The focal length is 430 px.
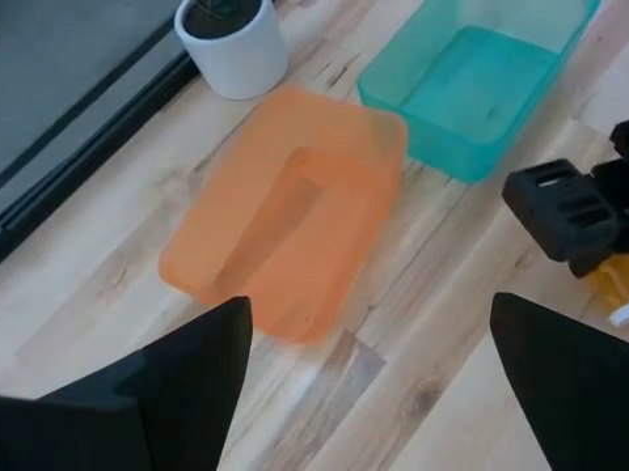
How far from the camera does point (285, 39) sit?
19.09 inches

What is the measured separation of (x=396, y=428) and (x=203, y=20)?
0.393 m

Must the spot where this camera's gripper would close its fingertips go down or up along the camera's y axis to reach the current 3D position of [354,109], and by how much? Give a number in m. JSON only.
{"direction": "up", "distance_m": 0.121}

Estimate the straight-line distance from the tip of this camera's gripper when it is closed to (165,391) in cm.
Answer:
5.7

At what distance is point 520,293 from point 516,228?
55mm

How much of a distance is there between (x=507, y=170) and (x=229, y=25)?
0.939 ft

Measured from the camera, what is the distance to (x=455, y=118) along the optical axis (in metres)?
0.389

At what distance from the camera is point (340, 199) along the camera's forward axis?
1.252 feet

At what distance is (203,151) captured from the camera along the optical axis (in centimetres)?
44.4

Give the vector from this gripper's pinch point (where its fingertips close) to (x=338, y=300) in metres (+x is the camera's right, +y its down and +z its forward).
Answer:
(0.006, 0.033, 0.236)

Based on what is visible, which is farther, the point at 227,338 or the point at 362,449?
the point at 362,449

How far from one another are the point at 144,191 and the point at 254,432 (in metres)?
0.262

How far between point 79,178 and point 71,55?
173.5 centimetres

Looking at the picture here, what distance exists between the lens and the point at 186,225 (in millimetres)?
329

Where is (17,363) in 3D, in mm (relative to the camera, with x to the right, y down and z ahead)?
(-271, 117, 392)

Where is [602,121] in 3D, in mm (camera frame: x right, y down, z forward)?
(248, -99, 355)

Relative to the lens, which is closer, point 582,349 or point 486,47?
point 582,349

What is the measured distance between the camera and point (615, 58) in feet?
1.238

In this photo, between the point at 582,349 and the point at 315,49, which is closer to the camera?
the point at 582,349

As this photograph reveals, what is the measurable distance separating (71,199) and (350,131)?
12.19 inches

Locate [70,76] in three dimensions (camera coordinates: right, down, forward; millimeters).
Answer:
(-1006, -656, 1778)

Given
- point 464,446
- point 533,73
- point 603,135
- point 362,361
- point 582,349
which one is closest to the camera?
point 582,349

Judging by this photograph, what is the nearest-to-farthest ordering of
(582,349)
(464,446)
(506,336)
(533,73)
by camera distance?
(582,349) < (506,336) < (464,446) < (533,73)

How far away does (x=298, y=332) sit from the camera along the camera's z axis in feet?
1.119

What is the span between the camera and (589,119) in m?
0.358

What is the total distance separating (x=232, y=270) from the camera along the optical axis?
37.8cm

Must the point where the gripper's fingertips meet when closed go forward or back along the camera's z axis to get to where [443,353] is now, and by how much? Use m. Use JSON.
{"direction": "forward", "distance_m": 0.200}
